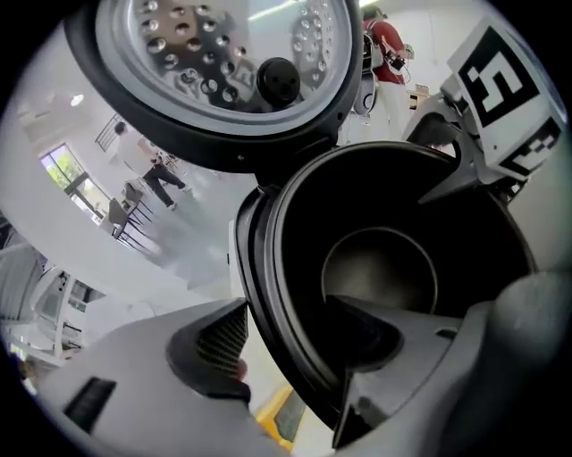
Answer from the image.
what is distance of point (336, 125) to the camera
14.7 cm or so.
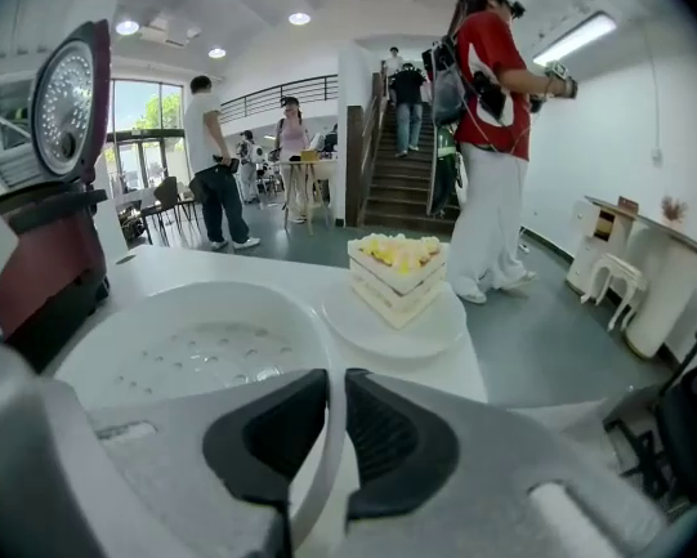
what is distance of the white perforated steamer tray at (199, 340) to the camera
15.4 cm or so.
